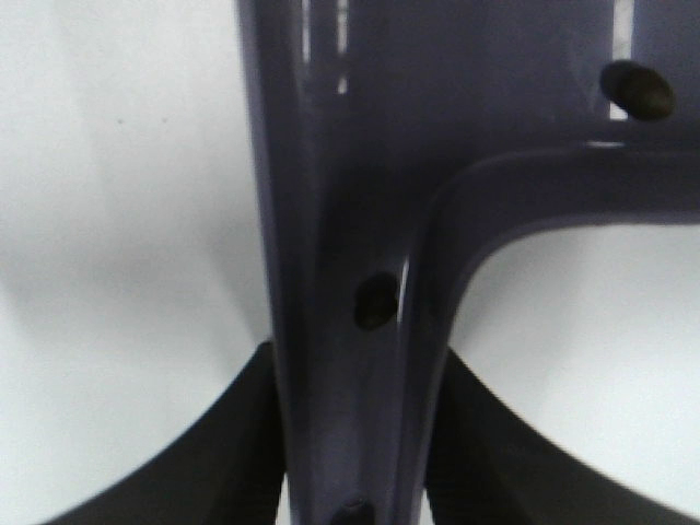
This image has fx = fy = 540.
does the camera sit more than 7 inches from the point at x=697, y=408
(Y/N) N.
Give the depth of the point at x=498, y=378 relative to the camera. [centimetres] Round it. 13 centimetres.
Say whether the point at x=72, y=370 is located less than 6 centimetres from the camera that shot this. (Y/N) N.
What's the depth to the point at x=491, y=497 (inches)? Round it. 3 inches.
